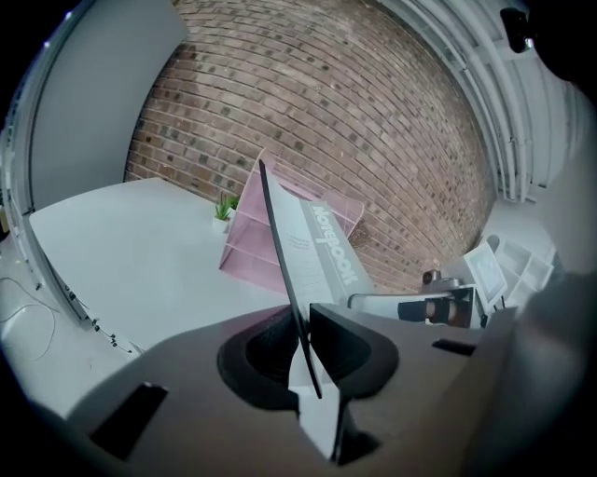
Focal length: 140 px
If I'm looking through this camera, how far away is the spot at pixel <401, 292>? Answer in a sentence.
It's 1153 mm away.
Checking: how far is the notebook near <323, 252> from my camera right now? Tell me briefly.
About 156 mm from the camera.
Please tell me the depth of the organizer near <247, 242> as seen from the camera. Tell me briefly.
284 mm or so.
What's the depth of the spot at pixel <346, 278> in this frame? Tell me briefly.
Somewhere near 151 mm.
